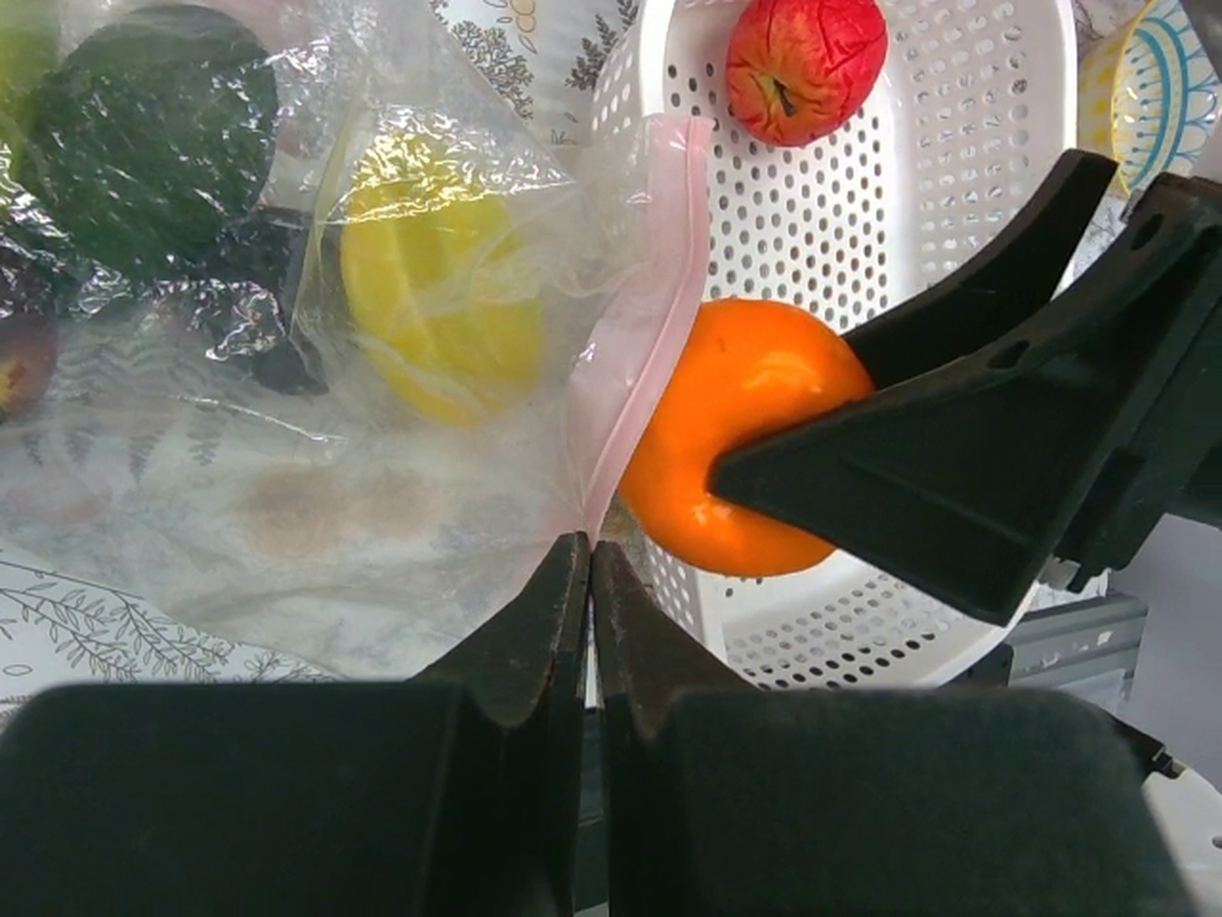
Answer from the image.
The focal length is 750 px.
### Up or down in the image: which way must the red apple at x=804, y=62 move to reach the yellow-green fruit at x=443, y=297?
Down.

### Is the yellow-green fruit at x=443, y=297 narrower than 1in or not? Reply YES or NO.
NO.

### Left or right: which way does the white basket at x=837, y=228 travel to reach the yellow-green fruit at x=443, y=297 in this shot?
Left.

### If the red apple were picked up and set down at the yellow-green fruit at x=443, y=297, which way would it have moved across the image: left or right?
Left.

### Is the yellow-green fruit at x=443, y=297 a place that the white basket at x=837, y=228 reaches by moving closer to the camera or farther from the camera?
Closer.

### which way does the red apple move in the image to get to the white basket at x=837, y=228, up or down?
Down.

